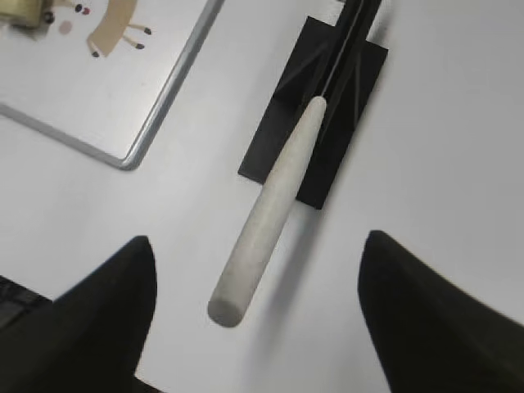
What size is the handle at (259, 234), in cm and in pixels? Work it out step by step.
True size ≈ 12.8 cm
Opposite edges: (219, 324), (322, 97)
Size in the image = √((322 - 219)² + (324 - 97)²) = 249 px
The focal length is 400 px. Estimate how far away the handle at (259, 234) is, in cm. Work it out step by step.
Depth = focal length · true size / size in the image = 400 · 12.8 / 249 = 20.6 cm
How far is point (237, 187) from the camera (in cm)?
34.8
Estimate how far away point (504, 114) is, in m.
0.359
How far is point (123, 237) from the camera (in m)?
0.341
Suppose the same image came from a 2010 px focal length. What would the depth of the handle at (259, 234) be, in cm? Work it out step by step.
Depth = focal length · true size / size in the image = 2010 · 12.8 / 249 = 103.3 cm
